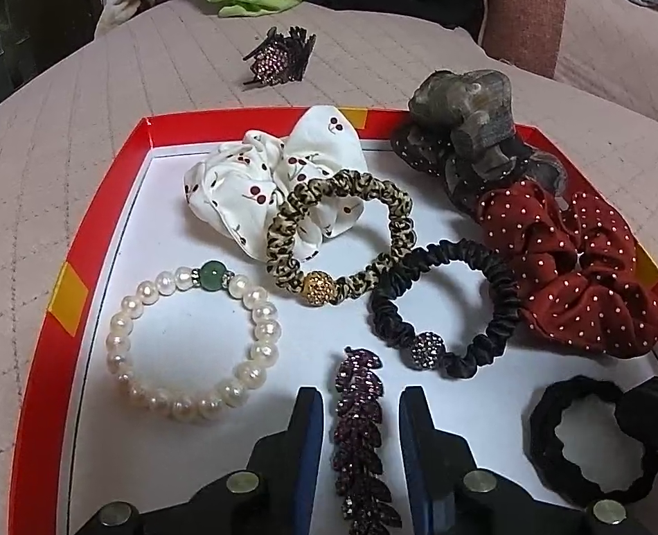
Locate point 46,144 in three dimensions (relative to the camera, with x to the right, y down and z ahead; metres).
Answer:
(-0.226, -0.100, 0.275)

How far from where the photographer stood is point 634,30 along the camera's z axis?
42.3cm

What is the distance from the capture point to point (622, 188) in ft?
0.934

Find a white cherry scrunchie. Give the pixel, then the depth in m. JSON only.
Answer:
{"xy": [269, 174], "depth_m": 0.178}

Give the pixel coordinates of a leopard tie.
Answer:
(332,243)

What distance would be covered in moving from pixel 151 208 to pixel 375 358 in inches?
5.63

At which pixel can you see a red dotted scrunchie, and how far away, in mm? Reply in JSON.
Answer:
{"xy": [574, 278], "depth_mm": 152}

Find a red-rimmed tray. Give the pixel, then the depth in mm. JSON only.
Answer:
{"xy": [48, 382], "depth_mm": 120}

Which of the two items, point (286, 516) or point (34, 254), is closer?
point (286, 516)

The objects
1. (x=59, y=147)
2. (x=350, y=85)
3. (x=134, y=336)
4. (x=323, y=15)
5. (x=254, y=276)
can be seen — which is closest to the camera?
(x=134, y=336)

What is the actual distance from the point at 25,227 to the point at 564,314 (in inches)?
11.04

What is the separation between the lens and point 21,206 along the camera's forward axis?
0.219m

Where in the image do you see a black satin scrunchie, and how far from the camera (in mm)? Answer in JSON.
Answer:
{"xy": [446, 312], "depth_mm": 171}

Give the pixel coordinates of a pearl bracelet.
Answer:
(193, 347)

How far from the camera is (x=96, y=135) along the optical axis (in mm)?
281

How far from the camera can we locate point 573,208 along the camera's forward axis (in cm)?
18.2

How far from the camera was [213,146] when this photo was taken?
0.822 ft

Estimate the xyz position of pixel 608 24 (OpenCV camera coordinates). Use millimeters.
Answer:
(381, -352, 432)

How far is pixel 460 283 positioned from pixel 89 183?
226 millimetres

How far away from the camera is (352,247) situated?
0.633 feet

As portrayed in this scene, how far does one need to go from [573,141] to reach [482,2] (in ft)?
1.116

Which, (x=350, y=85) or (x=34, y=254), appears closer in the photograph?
(x=34, y=254)

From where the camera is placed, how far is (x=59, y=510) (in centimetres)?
10.3
